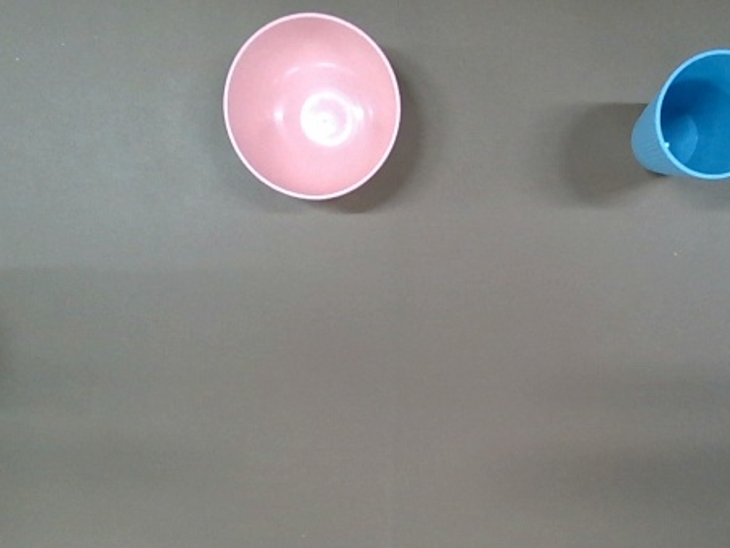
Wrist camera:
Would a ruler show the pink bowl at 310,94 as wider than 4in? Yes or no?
Yes
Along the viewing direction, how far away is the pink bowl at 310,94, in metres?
0.510m
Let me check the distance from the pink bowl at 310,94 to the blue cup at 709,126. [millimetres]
321mm
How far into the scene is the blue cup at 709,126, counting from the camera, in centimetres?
49.1cm
